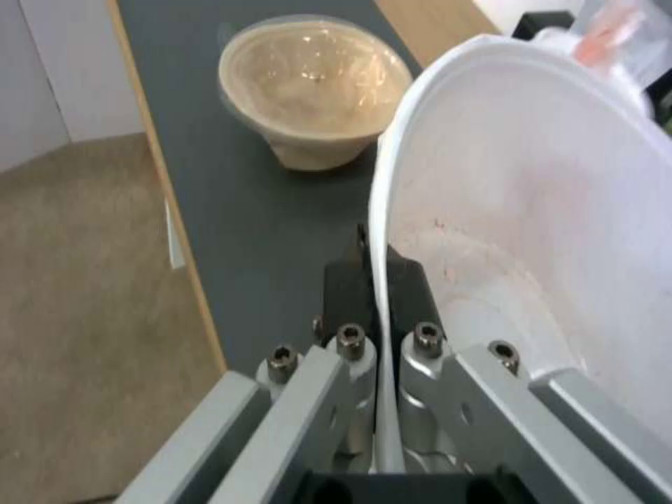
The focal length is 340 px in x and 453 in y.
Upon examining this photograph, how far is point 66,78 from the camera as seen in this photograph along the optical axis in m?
1.08

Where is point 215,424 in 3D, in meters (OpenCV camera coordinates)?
(-0.025, 0.027, 0.070)

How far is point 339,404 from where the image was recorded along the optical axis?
0.08m

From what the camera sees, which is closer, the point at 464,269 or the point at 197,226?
the point at 464,269

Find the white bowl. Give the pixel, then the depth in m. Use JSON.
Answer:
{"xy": [533, 211], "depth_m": 0.189}

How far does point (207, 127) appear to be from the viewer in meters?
0.38

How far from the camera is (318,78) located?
0.41m

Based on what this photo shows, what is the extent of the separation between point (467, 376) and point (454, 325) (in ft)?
0.37

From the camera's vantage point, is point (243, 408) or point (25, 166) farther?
point (25, 166)

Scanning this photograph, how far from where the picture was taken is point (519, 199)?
189 mm

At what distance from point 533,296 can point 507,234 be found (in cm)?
3.0

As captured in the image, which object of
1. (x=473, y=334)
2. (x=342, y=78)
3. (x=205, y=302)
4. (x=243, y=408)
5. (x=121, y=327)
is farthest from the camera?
(x=121, y=327)

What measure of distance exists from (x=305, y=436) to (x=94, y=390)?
105.8 cm

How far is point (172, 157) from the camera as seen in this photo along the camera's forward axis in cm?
35.3

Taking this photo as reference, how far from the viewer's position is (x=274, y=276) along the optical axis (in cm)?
31.7

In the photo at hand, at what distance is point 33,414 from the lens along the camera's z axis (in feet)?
2.72

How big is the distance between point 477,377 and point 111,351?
1.10 m

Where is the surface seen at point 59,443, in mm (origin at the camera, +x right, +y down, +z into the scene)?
(-669, 350, 816)
